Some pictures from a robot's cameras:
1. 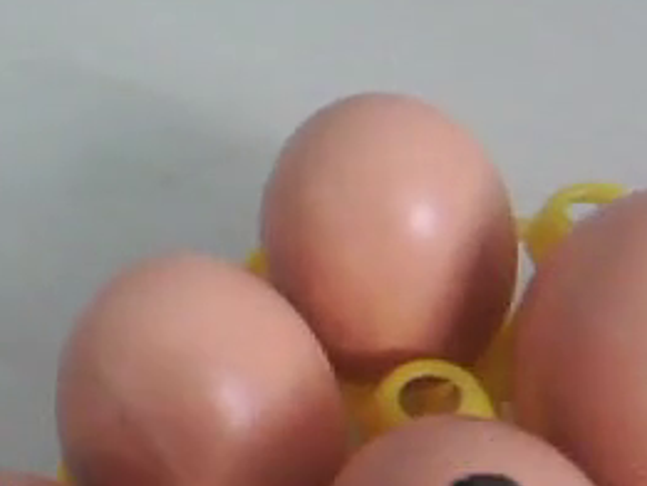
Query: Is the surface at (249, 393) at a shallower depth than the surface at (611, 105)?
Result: yes
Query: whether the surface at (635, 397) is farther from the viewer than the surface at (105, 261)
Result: no
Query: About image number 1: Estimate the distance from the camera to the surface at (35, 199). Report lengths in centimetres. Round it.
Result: 29 centimeters
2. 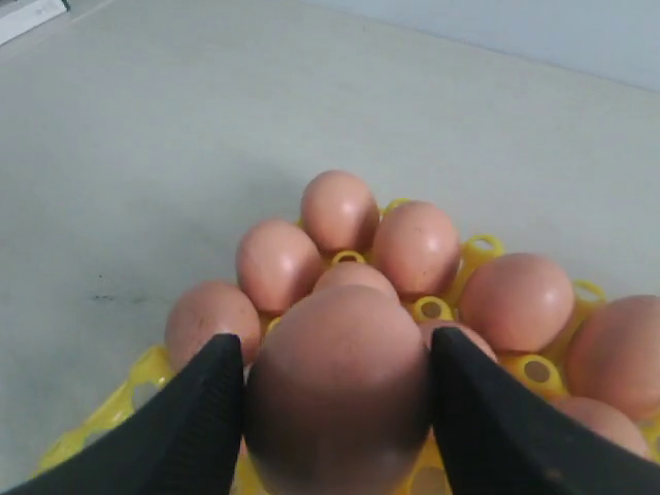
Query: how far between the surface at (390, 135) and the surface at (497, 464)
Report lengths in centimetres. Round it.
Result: 32 centimeters
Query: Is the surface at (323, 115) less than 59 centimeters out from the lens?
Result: yes
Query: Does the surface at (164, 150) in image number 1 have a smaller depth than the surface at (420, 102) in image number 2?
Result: yes
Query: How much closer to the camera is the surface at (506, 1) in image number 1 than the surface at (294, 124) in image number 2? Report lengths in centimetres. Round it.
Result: 9 centimeters
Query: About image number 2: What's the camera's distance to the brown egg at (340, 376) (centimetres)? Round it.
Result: 10 centimeters
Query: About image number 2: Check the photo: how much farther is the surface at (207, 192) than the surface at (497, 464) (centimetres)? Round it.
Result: 29 centimeters
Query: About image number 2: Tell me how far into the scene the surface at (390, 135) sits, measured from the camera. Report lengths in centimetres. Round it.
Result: 38 centimeters
